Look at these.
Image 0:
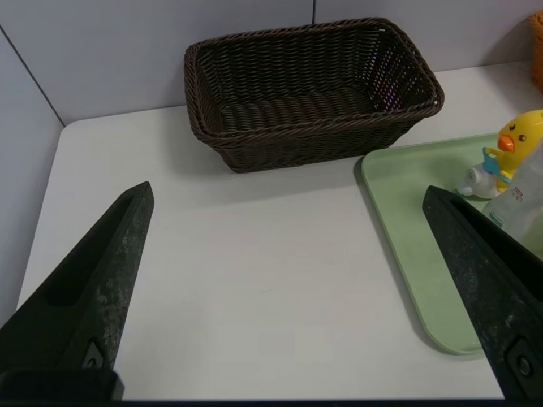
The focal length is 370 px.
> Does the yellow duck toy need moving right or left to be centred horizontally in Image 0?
Left
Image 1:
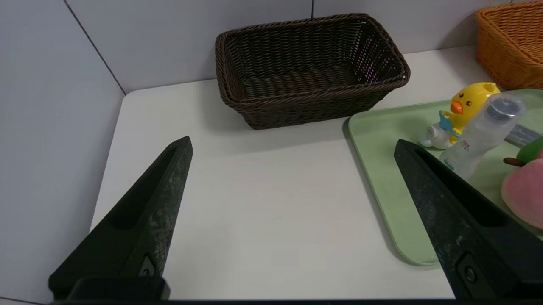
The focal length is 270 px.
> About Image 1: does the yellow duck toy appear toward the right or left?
Right
